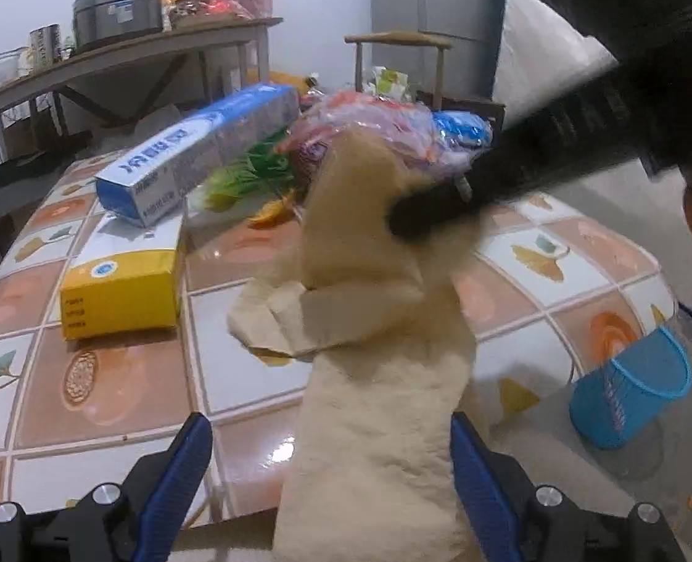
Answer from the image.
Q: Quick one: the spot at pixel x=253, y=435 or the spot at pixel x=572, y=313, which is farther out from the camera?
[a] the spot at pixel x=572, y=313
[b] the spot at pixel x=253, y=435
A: [a]
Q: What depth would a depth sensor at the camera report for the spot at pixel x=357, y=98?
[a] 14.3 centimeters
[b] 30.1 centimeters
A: [b]
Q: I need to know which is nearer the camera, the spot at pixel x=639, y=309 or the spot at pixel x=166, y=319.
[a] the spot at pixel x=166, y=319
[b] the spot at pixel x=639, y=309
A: [a]
